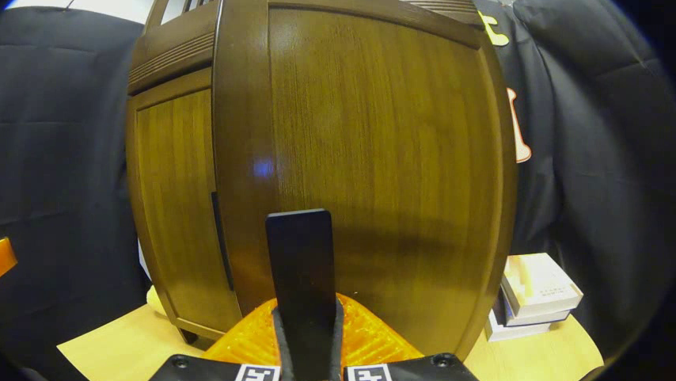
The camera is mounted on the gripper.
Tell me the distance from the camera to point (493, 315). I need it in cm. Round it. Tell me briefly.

45 centimeters.

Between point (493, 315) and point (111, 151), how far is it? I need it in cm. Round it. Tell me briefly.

roughly 136 centimeters

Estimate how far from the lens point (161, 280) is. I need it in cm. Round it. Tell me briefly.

34 centimeters or so.

